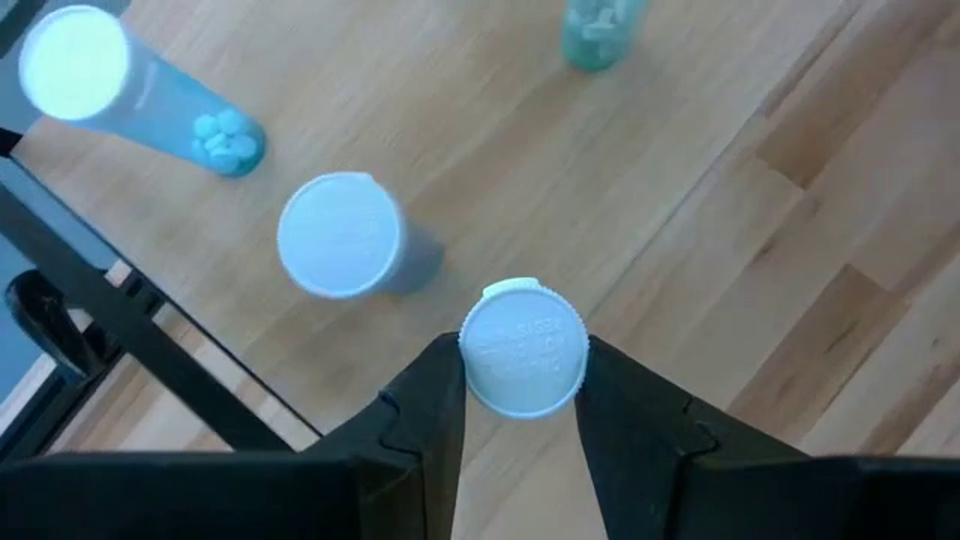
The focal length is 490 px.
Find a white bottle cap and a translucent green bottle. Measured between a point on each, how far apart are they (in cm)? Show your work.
White bottle cap: pixel (75, 54), depth ≈ 9.9 cm
Translucent green bottle: pixel (597, 30), depth ≈ 14.5 cm
Difference across the image ≈ 12.2 cm
Depth difference = 14.5 - 9.9 = 4.6 cm
Straight-line distance = √(difference across the image² + depth difference²) = √(12.2² + 4.6²) = 13.0 cm
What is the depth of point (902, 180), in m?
0.285
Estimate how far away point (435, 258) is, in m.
0.158
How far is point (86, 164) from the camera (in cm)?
17.0
